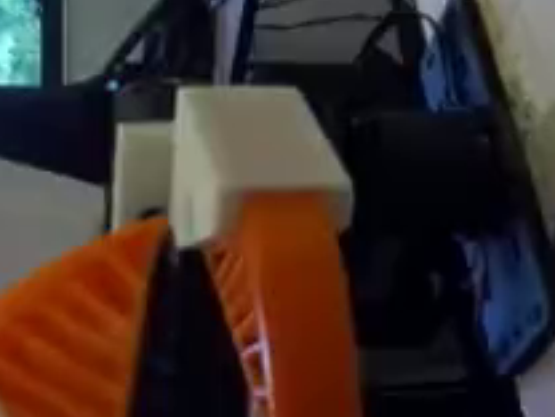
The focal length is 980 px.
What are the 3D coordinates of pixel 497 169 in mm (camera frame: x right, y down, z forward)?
(106, -19, 462)

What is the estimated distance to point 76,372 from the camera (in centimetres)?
16.5

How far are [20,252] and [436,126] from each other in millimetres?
228

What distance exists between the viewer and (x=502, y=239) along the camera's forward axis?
18.24 inches

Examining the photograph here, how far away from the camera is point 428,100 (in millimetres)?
561

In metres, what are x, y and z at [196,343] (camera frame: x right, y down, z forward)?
(-0.026, 0.043, 0.316)

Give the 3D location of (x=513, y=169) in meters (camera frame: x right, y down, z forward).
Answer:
(0.112, -0.018, 0.455)

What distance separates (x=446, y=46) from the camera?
0.530 m

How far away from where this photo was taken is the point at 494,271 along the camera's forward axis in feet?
1.557

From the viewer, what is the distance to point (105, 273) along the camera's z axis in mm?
179

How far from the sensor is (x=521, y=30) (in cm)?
45.9

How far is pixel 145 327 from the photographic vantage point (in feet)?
0.567

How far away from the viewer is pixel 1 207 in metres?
0.309
